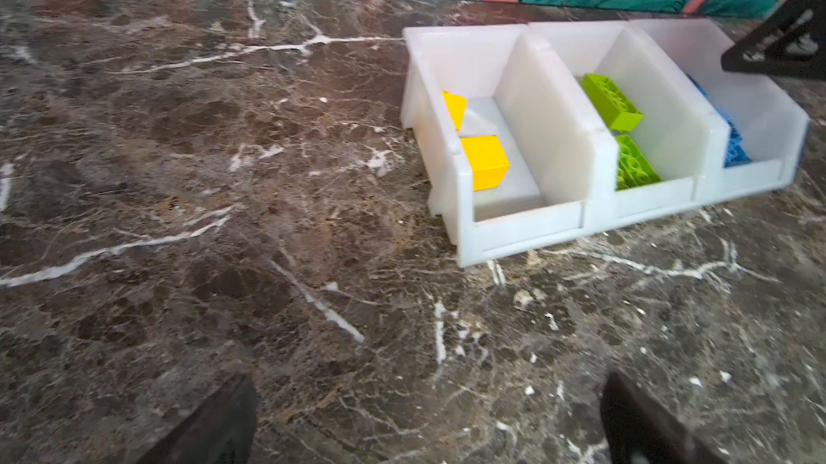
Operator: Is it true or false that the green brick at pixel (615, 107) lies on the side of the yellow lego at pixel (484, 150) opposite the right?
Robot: False.
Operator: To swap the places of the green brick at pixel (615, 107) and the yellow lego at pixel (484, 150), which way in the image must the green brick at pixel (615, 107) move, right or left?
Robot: Left.
